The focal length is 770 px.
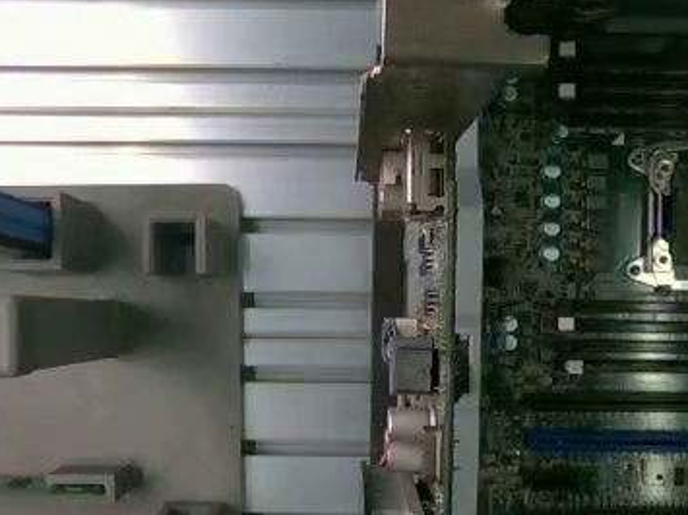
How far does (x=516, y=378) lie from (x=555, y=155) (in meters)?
0.12

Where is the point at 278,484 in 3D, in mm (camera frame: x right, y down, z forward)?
(-36, 123, 404)

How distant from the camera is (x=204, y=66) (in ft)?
1.38

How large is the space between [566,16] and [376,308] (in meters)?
0.17

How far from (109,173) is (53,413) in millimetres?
132

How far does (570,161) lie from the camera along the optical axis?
0.39 m

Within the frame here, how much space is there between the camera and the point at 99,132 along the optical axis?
0.42 m

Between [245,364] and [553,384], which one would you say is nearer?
[553,384]

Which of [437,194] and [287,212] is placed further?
[287,212]

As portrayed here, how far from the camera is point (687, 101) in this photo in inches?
15.37

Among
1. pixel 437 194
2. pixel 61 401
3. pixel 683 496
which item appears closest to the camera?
pixel 437 194

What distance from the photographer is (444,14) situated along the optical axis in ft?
0.36

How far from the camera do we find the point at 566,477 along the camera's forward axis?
1.245 feet

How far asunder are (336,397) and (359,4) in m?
0.21

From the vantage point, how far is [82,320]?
1.145 feet

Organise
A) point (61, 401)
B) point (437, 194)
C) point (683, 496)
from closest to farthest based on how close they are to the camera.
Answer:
point (437, 194) → point (683, 496) → point (61, 401)

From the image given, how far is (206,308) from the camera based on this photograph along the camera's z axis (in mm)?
407

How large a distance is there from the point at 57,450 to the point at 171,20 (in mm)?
238

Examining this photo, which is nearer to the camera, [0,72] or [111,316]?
[111,316]

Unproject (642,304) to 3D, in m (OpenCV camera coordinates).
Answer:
(0.152, 0.024, 0.385)

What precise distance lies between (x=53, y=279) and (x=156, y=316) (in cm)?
5.7

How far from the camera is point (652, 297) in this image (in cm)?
38.5

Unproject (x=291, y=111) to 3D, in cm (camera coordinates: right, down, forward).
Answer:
(-2.8, -7.7, 41.8)
